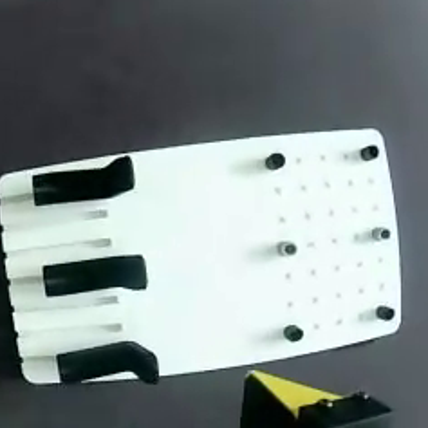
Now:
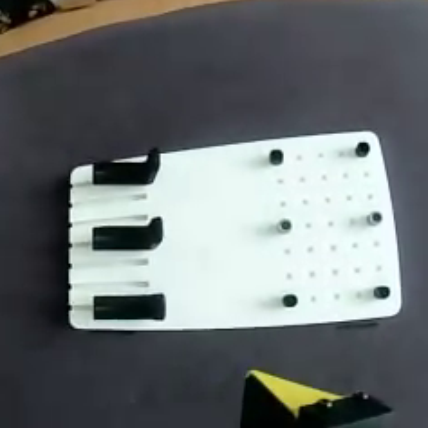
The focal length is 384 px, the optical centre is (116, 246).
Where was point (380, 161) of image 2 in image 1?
[385, 165]
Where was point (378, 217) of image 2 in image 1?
[385, 233]
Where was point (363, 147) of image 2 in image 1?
[371, 150]
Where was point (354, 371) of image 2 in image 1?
[353, 383]
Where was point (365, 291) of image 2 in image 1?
[367, 312]
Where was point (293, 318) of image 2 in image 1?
[295, 350]
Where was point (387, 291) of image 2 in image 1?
[391, 312]
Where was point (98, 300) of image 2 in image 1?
[63, 358]
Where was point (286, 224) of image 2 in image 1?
[289, 247]
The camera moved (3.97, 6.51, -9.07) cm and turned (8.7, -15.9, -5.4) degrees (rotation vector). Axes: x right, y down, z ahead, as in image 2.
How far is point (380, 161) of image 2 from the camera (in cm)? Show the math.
Match in image 1: (385, 165)
Lens distortion: too large to triangulate
Depth ≈ 26.5 cm
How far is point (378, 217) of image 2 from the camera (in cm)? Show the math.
Match in image 1: (385, 233)
Lens distortion: too large to triangulate
Depth ≈ 25.4 cm
